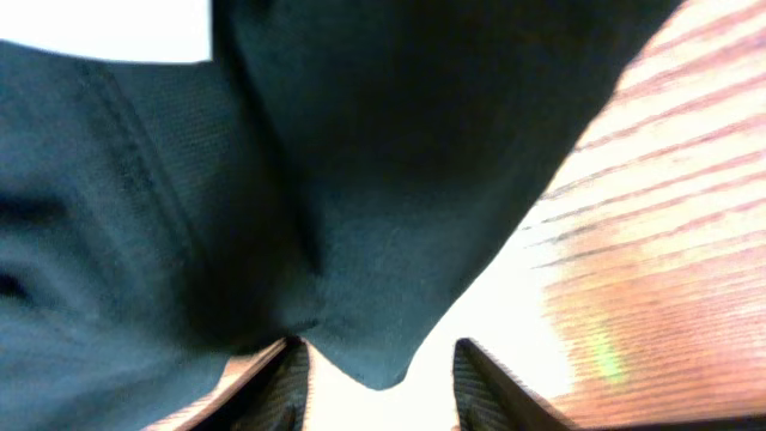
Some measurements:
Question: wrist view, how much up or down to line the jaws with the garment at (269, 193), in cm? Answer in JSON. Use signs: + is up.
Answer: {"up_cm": 3.2}

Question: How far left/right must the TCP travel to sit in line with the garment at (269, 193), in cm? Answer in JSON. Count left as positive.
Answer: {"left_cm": 3.0}

